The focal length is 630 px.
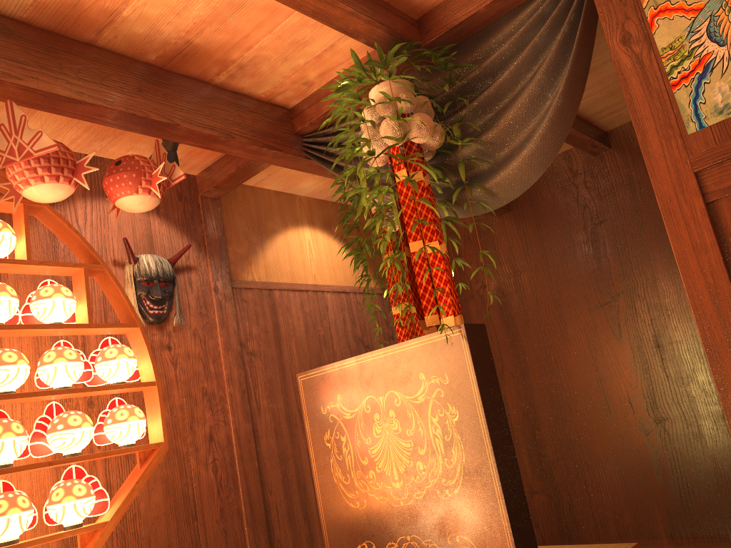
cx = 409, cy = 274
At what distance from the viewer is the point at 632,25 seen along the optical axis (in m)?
2.01

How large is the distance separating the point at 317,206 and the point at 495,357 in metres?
1.67

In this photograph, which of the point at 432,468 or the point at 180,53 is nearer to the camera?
the point at 432,468

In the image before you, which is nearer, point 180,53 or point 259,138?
point 180,53

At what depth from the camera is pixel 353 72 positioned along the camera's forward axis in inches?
95.1

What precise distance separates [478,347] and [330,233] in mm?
2283

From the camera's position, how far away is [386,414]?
226cm

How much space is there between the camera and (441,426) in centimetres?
213

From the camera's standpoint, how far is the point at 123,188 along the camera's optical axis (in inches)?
85.7

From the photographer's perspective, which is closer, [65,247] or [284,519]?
[65,247]

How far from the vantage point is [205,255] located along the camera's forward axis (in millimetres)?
3414

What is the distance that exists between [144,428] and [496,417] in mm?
1241

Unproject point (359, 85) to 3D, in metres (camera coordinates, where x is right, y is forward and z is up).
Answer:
(-0.19, 2.38, 0.71)

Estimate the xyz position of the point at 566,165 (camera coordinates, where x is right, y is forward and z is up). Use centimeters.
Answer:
(107, 431, 74)

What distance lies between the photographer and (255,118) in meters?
2.85

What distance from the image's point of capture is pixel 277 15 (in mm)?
2375

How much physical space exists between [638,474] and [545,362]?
2.97 feet

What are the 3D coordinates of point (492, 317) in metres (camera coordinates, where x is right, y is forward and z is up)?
(0.61, 4.62, -0.32)

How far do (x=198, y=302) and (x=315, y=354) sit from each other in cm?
81

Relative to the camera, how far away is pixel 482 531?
6.61 ft

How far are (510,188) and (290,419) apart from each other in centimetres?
192

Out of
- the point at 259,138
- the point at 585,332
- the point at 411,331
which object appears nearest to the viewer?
the point at 259,138

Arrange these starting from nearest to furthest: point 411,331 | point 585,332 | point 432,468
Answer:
point 432,468 < point 411,331 < point 585,332
